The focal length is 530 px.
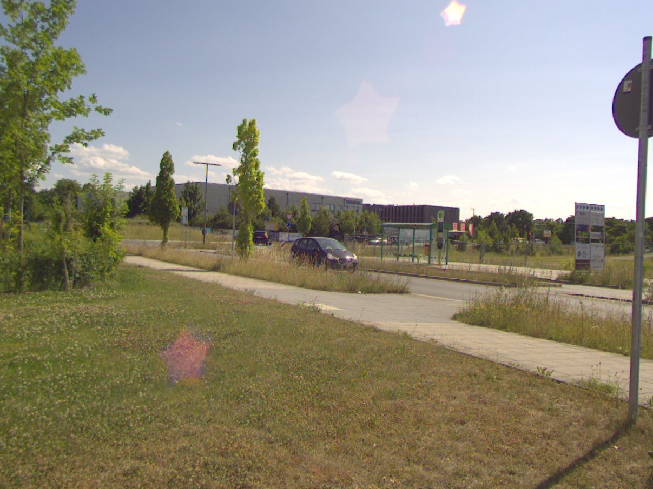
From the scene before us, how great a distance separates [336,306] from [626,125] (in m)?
6.75

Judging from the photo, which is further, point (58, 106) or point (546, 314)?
point (58, 106)

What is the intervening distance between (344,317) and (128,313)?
3247 mm

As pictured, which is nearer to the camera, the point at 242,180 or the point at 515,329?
the point at 515,329

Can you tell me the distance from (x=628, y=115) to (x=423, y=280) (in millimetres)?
14703

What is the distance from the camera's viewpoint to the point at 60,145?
11677 millimetres

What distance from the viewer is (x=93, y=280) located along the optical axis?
10.4m

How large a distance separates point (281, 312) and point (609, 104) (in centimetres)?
541

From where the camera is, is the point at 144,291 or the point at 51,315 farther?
the point at 144,291

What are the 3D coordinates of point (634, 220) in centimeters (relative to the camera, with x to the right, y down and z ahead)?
(235, -18, 420)

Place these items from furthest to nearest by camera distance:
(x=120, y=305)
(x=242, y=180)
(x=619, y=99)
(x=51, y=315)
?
(x=242, y=180)
(x=120, y=305)
(x=51, y=315)
(x=619, y=99)

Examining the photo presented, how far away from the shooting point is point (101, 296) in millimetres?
9228

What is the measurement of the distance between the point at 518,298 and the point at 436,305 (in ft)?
6.09

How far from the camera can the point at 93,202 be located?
1366cm

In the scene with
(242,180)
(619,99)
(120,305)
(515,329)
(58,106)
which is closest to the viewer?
(619,99)

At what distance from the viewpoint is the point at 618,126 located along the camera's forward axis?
4.42 meters

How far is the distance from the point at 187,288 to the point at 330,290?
4.05 m

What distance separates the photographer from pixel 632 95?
4367 mm

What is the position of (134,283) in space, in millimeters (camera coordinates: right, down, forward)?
(-4176, 825, 11366)

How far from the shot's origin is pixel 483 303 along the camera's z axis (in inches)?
414

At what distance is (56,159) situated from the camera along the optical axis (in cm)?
1098

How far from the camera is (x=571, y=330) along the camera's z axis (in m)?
8.94

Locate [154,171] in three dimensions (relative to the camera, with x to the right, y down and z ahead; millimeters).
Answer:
(-10233, -4160, 31079)
